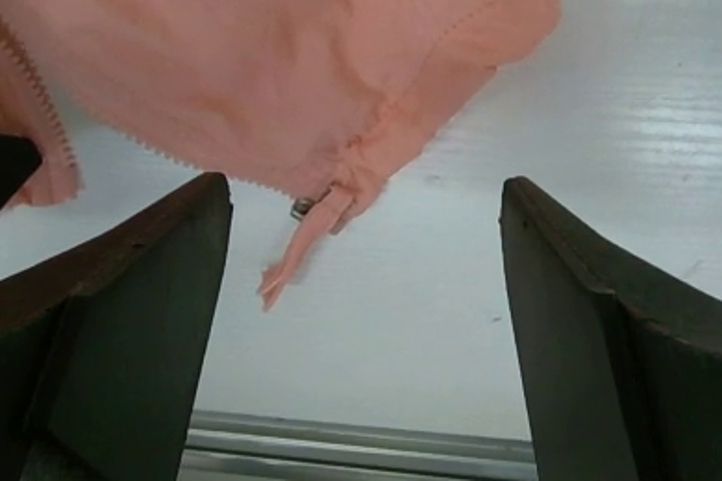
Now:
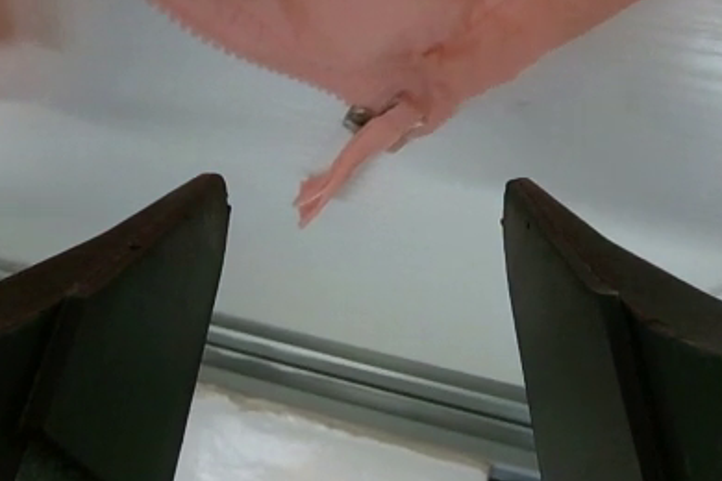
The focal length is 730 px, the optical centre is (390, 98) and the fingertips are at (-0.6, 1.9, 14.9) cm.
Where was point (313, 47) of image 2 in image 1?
[256, 151]
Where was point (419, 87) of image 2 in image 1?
[346, 174]
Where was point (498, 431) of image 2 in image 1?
out of view
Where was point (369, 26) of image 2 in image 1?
[298, 129]
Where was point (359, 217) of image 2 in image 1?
[314, 299]
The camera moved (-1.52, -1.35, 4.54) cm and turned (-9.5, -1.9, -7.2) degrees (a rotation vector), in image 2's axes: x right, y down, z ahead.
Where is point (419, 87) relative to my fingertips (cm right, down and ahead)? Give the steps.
Same point in image 1: (346, 174)
Lens distortion: small
With the camera's turn undone = (346, 174) rotated by (9.5, 1.9, 7.2) degrees = (369, 48)
Disparity in x = 369 - 419 = -50 px
Pixels from centre = 369 - 390 = -21 px
Depth = (focal length * move right - pixels from centre * move ahead) / disparity = (730 * (-1.52) - (-21) * 4.54) / (-50) = (-1109.6 - (-95.34)) / (-50) = -1014.26 / (-50) = 20.3 cm
Right of the camera = (x - centre x) * depth / focal length = (419 - 390) * 20.3 / 730 = 0.8 cm
Down from the camera = (y - centre y) * depth / focal length = (87 - 98) * 20.3 / 730 = -0.3 cm
From the fingertips = (right, down, depth) - fingertips = (0.8, -0.3, 20.3) - (-0.6, 1.9, 14.9) = (1.4, -2.2, 5.4) cm
Between the fingers? no
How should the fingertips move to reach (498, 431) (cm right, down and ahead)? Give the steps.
Same point in image 1: out of view, so can't triangulate
Estimated depth ≈ 28.0 cm
Right of the camera = (x - centre x) * depth / focal length = (498 - 390) * 28.0 / 730 = 4.1 cm
Down from the camera = (y - centre y) * depth / focal length = (431 - 98) * 28.0 / 730 = 12.8 cm
From the fingertips = (right, down, depth) - fingertips = (4.1, 12.8, 28.0) - (-0.6, 1.9, 14.9) = (4.7, 10.9, 13.1) cm
Between the fingers? no
